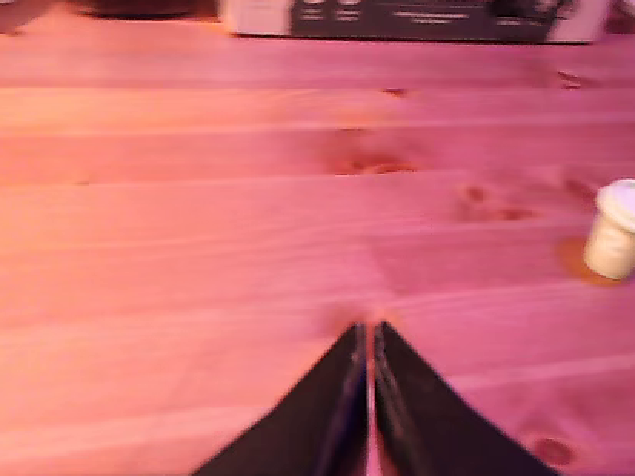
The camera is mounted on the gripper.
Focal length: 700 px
* **depth reading for the surface at (572, 178):** 411 mm
* **depth of the table at (151, 215):** 336 mm
* **the surface at (117, 277) camera range:** 305 mm
